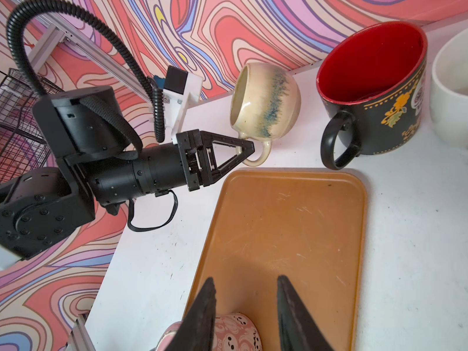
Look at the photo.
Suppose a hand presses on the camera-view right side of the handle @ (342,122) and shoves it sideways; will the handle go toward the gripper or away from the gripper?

toward the gripper

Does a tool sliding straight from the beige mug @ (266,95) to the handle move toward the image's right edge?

yes

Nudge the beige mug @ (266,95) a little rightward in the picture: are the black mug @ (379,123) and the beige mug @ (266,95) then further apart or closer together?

closer together

